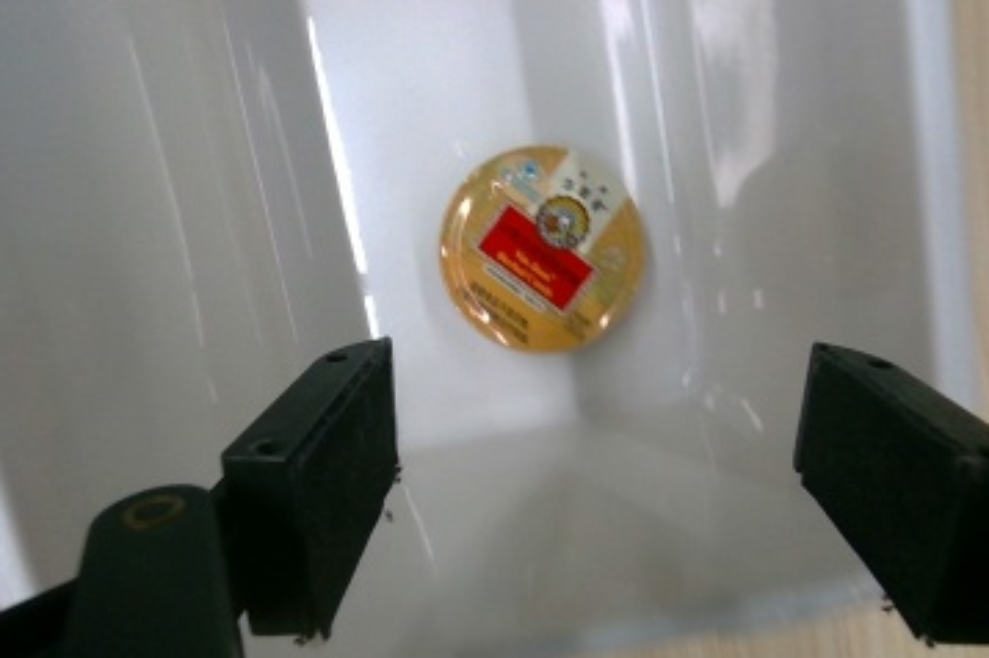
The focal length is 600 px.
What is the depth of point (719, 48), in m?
0.22
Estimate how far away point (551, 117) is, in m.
0.22
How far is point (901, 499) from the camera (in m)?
0.08
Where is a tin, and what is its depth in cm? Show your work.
Position in the image: (548, 250)
Edges: (440, 250), (645, 250)
Size in the image = 645 - 440 = 205 px
Physical size ≈ 6.9 cm
Depth = focal length * physical size / size in the image = 600 * 6.9 / 205 = 20.2 cm
